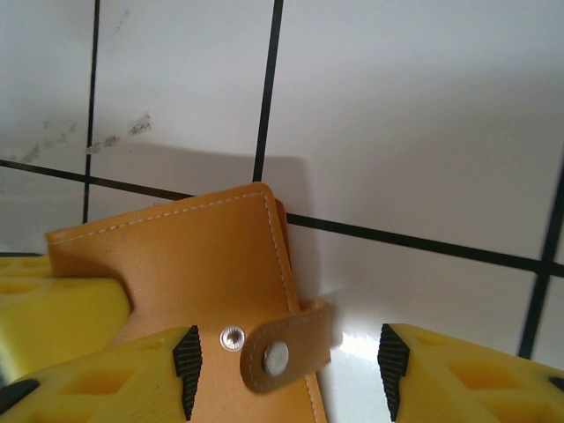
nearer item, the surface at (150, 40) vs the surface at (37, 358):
surface at (37, 358)
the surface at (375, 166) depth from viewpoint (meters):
0.121
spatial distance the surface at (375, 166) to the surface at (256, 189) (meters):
0.042
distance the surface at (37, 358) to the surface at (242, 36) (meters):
0.129
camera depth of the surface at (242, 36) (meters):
0.138
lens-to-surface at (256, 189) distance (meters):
0.120
